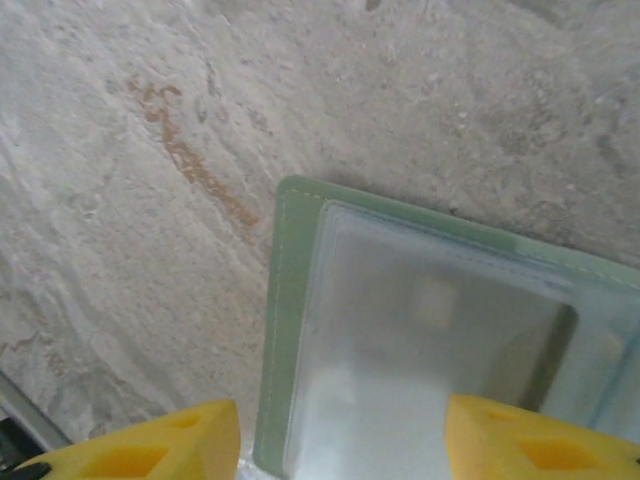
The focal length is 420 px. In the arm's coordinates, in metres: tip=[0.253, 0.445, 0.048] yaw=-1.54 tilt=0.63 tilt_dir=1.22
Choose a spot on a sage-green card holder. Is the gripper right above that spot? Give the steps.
Sage-green card holder: pixel (404, 306)
Spot straight below the gripper: (385, 378)
Offset right in the image ≈ 0.006 m
Offset up in the image ≈ 0.022 m
Image right, in the arm's axes = (cos(yaw), sin(yaw)) = (cos(-1.54), sin(-1.54)) = (0.031, -1.000)
Image up, in the arm's axes = (-sin(yaw), cos(yaw)) = (1.000, 0.031)
Move = offset right * image right + offset up * image up = 0.006 * (0.031, -1.000) + 0.022 * (1.000, 0.031) = (0.022, -0.005) m
New position = tip + move = (0.253, 0.445) + (0.022, -0.005) = (0.275, 0.440) m
Distance to move = sqrt(0.022^2 + (-0.005)^2) = 0.023 m
Lined up (within 0.02 m)? 0.023 >= 0.02, so no
